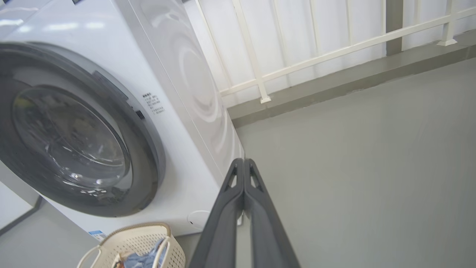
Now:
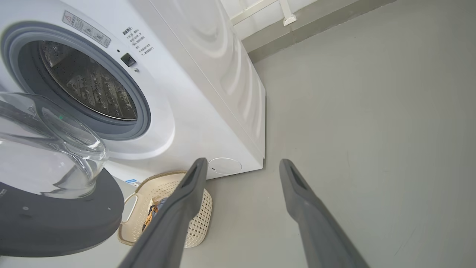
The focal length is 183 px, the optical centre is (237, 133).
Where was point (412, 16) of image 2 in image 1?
[357, 107]
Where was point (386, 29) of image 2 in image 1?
[339, 115]
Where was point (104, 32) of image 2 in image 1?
[125, 93]
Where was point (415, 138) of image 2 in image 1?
[367, 202]
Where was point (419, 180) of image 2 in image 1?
[374, 239]
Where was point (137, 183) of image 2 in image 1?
[102, 236]
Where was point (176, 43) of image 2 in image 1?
[182, 109]
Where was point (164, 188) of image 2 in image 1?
[132, 243]
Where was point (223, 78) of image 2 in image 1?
[212, 139]
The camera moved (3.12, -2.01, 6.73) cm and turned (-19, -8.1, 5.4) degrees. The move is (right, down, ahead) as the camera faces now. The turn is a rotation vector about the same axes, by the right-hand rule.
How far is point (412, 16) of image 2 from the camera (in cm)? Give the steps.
Match in image 1: (357, 107)
Lens distortion: too large to triangulate
Estimated depth ≈ 64.5 cm
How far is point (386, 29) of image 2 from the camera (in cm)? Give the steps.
Match in image 1: (339, 115)
Lens distortion: too large to triangulate
Estimated depth ≈ 67.3 cm
